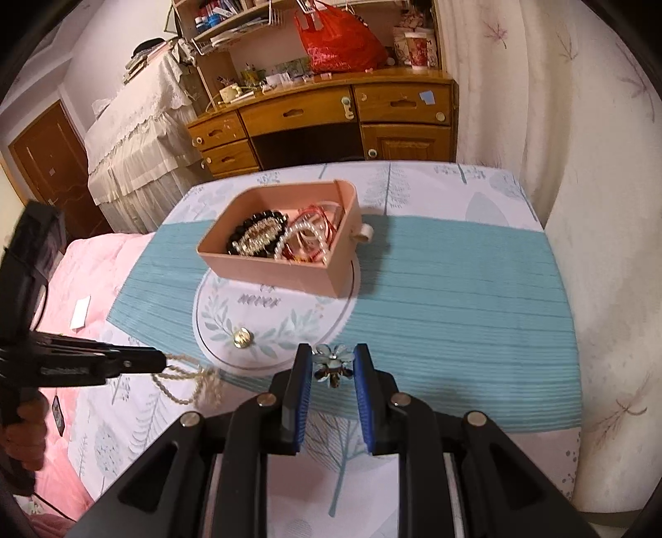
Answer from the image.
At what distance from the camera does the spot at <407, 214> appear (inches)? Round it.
about 11 in
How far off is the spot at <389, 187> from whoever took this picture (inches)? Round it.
about 13 in
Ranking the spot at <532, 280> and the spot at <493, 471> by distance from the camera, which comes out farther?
the spot at <532, 280>
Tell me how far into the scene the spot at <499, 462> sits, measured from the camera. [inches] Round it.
about 2 in
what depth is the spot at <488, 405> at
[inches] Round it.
about 6 in
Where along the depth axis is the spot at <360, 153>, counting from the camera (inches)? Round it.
about 48 in
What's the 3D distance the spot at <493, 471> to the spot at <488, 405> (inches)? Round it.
about 6 in
